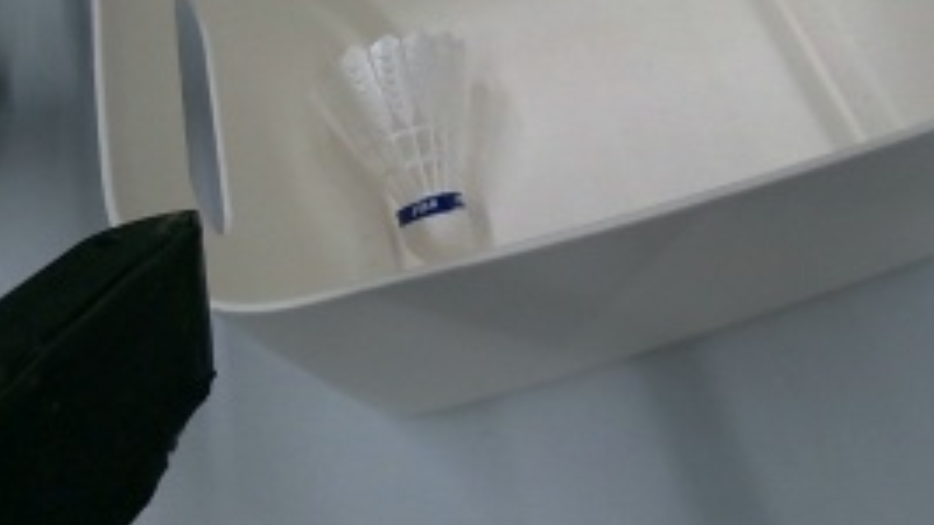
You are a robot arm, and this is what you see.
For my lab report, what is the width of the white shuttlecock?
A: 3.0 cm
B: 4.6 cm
B: 4.6 cm
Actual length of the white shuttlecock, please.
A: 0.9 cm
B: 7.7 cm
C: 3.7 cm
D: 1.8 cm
B: 7.7 cm
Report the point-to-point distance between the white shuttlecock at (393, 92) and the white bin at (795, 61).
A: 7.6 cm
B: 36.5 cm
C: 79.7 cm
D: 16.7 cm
D: 16.7 cm
